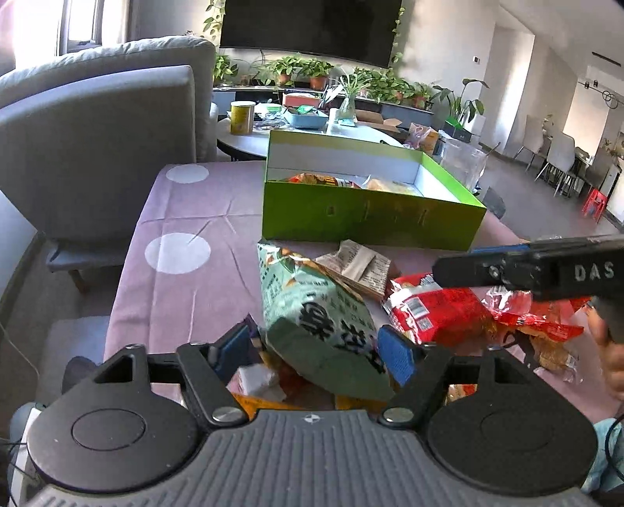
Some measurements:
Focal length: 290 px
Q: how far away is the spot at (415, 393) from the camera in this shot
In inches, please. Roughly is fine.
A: It's about 3 in away.
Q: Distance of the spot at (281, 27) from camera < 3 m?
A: yes
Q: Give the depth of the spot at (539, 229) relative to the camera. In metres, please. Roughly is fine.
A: Depth: 1.97 m.
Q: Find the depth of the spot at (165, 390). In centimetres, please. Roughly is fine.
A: Somewhere near 16 cm.
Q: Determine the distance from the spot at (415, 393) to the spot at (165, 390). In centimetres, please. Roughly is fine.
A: My estimate is 17 cm.
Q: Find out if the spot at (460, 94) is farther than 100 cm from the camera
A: yes
